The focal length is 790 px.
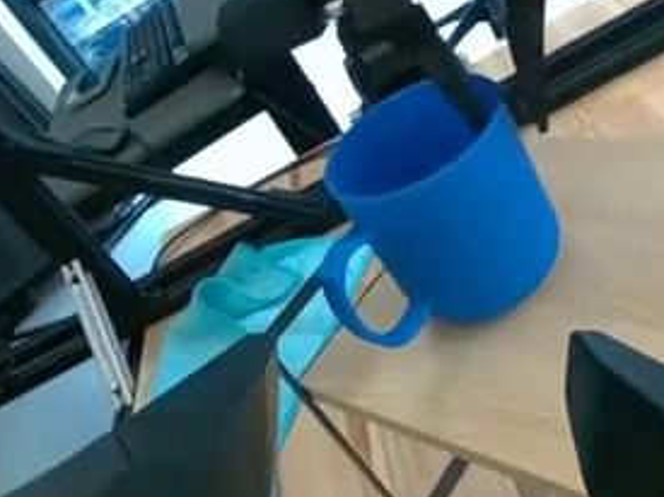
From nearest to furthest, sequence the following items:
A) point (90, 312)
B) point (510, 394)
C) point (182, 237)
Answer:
point (510, 394) < point (90, 312) < point (182, 237)

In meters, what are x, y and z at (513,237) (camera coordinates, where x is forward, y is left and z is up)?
(0.345, -0.080, 0.005)

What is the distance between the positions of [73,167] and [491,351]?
0.538 m

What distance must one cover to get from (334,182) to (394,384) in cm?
10.2

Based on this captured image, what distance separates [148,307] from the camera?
2.818ft

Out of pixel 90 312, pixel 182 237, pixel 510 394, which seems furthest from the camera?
pixel 182 237

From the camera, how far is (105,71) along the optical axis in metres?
1.533

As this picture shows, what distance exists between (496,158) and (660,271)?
0.090 metres

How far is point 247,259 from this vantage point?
0.800 meters

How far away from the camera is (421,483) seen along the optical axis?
0.517 meters

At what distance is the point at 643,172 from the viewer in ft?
1.286

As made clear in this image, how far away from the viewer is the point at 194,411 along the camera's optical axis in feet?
0.260

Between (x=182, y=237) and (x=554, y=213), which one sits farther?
(x=182, y=237)

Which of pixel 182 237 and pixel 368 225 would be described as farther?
pixel 182 237

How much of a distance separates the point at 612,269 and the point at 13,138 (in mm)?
597

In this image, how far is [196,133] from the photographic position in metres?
1.122

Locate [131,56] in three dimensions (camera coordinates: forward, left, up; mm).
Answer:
(1451, 368, 354)

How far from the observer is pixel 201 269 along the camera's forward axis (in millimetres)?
877

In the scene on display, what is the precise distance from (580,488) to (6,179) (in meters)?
0.640

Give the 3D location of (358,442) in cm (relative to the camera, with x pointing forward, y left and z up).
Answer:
(57.6, -2.0, -14.1)

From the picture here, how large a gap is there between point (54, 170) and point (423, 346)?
0.508 metres

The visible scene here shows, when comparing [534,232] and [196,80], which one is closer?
[534,232]

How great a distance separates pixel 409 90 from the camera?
1.228ft
